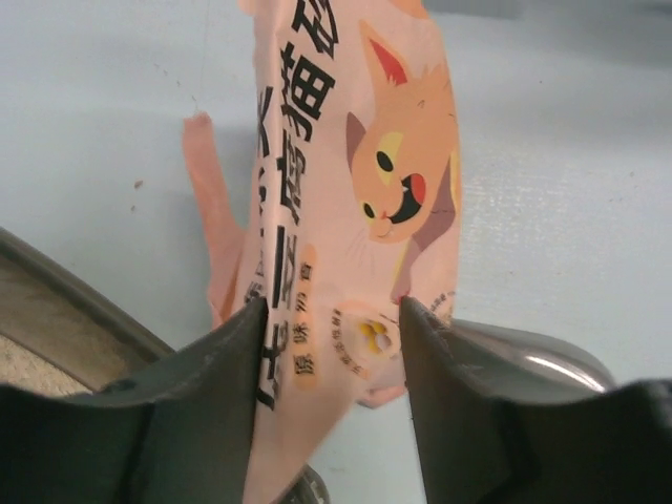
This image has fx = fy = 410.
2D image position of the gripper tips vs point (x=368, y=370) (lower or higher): higher
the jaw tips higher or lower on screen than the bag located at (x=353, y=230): lower
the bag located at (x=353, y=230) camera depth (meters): 0.18
